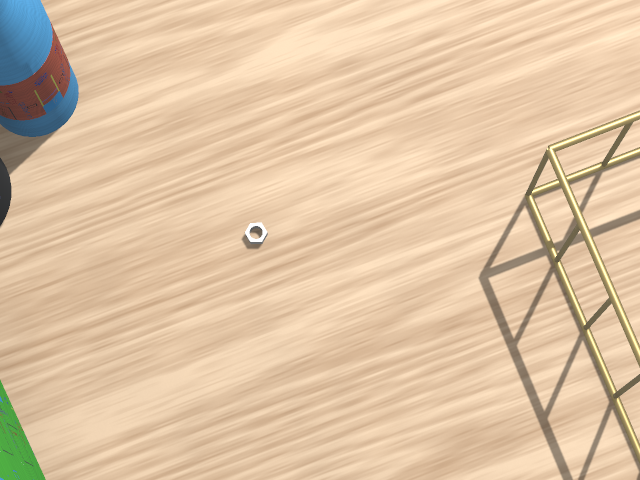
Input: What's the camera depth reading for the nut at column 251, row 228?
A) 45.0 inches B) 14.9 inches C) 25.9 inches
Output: A
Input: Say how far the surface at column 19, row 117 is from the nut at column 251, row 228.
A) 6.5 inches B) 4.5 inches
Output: A
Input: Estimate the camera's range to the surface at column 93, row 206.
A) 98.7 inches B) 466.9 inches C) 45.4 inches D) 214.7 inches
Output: C
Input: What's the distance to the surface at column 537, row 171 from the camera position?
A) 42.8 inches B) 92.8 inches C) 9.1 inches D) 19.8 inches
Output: A
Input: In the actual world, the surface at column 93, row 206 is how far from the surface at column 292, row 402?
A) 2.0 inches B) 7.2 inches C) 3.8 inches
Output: B
